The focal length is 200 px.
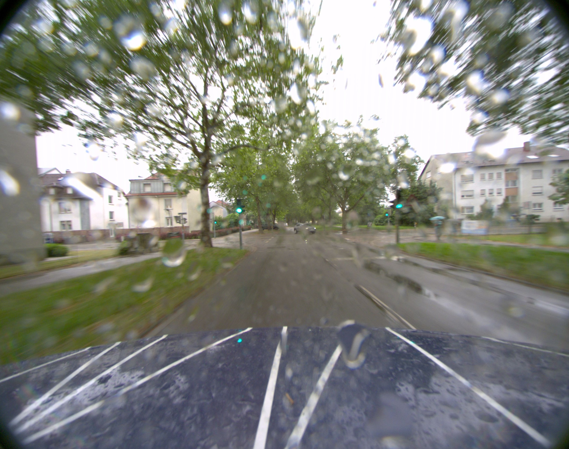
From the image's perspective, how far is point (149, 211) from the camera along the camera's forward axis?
108ft

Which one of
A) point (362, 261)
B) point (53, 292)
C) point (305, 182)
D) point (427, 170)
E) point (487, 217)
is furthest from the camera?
point (427, 170)

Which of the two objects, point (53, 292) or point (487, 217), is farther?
point (487, 217)

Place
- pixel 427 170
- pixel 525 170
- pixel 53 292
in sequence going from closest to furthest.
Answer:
pixel 53 292 → pixel 525 170 → pixel 427 170

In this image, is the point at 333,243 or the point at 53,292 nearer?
the point at 53,292

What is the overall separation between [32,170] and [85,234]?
1092 inches

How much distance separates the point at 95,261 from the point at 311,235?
20296mm

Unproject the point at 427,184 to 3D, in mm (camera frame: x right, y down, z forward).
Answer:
(26552, -7808, 37409)

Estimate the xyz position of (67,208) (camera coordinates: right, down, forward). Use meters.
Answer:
(-35.60, -2.98, 32.60)

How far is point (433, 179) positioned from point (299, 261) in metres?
46.0

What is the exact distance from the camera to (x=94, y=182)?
35.3 metres

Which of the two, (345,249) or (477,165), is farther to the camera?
(477,165)

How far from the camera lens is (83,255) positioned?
15.3m

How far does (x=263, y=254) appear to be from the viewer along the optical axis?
11.3 metres

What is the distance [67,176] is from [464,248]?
56435 mm

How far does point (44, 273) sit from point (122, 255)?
4.32 metres

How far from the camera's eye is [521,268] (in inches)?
226

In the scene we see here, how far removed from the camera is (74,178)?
36144mm

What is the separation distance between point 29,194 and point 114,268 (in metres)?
8.27

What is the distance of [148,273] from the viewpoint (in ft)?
23.6

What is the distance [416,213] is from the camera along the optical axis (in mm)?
37334

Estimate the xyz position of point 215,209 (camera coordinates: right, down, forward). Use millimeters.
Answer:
(-16876, -4248, 47783)

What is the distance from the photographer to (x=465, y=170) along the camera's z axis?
35.0 metres
